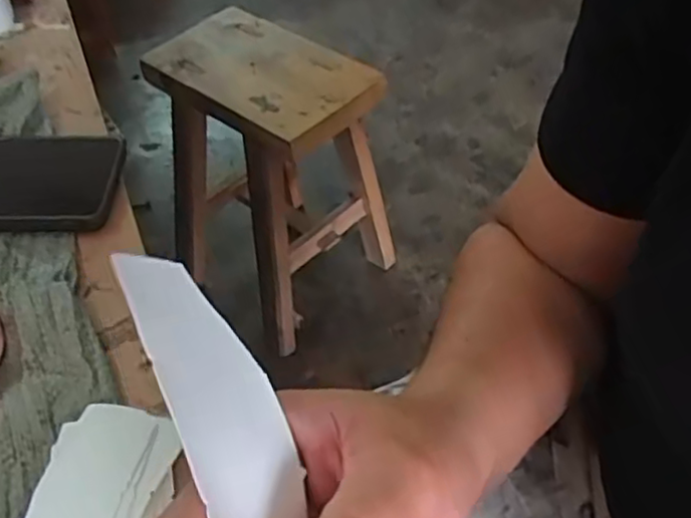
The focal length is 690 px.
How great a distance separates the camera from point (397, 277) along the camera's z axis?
1292 millimetres

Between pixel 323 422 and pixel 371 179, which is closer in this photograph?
pixel 323 422

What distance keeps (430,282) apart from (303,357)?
11.13 inches

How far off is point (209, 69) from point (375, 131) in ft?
2.036

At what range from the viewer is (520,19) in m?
1.803

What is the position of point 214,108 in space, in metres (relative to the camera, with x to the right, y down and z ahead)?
(-0.183, -0.209, 0.961)

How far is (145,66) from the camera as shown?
1.021 metres

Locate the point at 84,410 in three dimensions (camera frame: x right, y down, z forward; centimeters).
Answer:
(-11.8, 6.8, 31.0)

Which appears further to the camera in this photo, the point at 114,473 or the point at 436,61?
the point at 436,61

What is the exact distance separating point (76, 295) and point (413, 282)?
958 millimetres

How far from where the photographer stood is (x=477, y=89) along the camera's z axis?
1617 mm

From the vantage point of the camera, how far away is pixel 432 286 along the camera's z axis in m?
1.277

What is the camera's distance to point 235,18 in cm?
107.6

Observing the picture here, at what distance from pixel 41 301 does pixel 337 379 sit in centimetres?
85.5

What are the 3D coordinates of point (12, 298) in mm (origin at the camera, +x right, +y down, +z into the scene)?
(-172, 20, 350)

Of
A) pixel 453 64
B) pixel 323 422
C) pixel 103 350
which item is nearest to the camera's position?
pixel 323 422

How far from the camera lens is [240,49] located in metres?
1.009

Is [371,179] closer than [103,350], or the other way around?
[103,350]

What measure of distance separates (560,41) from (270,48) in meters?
1.045

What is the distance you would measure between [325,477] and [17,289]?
238 mm

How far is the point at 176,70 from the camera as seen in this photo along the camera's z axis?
0.989 meters

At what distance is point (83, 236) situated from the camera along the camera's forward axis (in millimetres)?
397

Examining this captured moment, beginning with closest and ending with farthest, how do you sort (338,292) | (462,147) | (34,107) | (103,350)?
(103,350) < (34,107) < (338,292) < (462,147)
